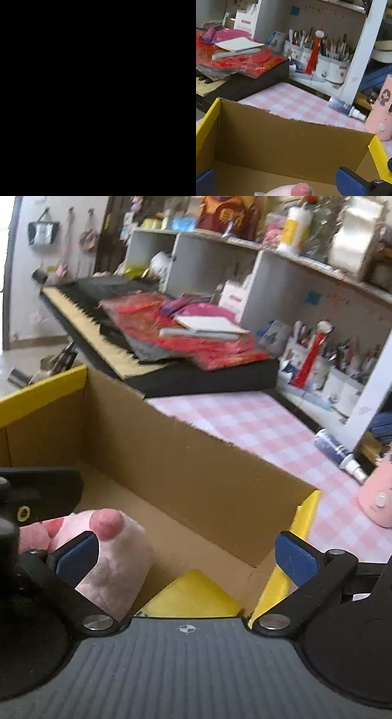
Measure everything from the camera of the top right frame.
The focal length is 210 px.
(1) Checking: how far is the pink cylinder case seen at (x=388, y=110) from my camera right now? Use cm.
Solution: 49.9 centimeters
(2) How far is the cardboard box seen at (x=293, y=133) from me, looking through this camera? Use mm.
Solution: 295 millimeters
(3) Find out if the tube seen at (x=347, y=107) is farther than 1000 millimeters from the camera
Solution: no
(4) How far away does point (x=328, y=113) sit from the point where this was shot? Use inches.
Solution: 23.0 inches
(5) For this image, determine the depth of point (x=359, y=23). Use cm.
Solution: 81.3 centimeters
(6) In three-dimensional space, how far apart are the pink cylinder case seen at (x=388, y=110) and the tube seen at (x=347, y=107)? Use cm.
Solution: 12.9 centimeters
